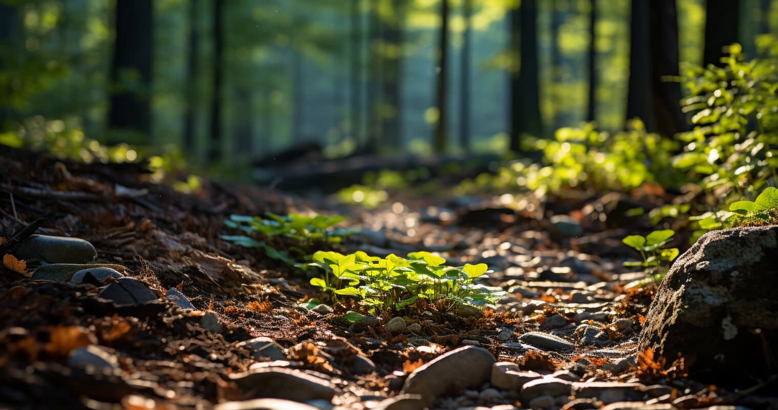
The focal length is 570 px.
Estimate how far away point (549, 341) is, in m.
2.95
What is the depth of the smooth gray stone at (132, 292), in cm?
257.6
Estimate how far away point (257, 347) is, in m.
2.48
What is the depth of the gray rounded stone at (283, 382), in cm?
210.5
